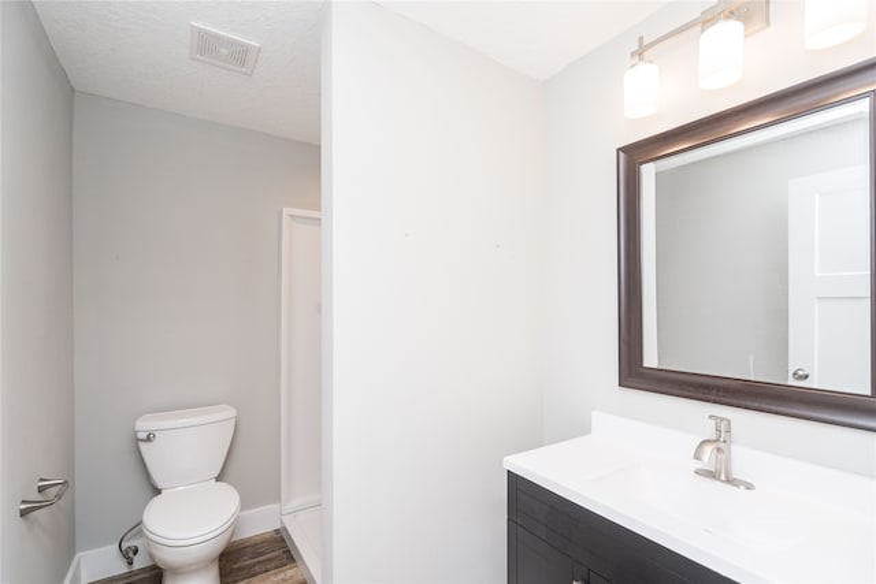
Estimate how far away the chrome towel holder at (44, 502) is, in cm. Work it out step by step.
Opposite edges: (55, 478), (23, 517)
True size ≈ 16.0 cm
Apparent size = √((55 - 23)² + (517 - 478)²) = 50 px
Focal length ≈ 410 px
Distance = focal length · true size / apparent size = 410 · 16.0 / 50 = 131.2 cm
